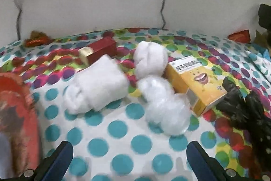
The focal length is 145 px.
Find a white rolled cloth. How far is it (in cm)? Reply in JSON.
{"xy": [97, 86], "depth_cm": 16.0}
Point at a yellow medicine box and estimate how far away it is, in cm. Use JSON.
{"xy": [196, 83], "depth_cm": 18.2}
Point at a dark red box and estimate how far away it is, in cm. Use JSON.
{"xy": [102, 50], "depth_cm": 23.3}
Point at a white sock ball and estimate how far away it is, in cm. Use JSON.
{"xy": [150, 59], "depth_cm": 19.3}
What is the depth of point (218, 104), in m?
0.20
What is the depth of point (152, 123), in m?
0.18
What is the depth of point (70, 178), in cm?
14.2
